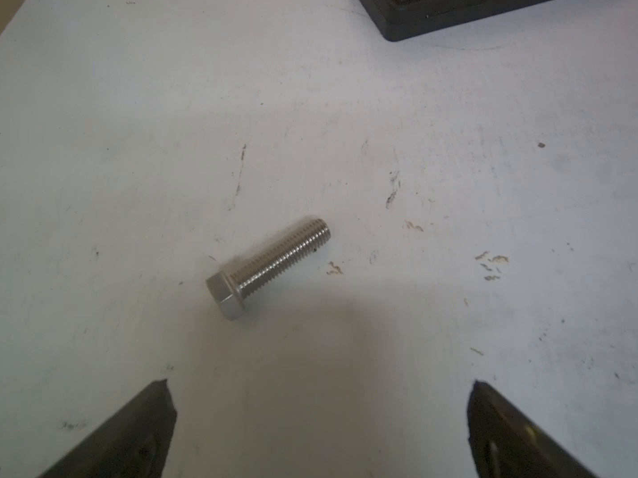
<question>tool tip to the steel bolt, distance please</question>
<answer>approx. 0.066 m</answer>
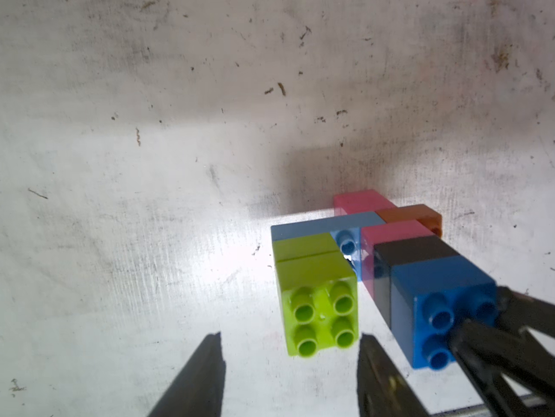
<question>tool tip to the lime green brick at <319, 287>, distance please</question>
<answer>approx. 0.028 m</answer>
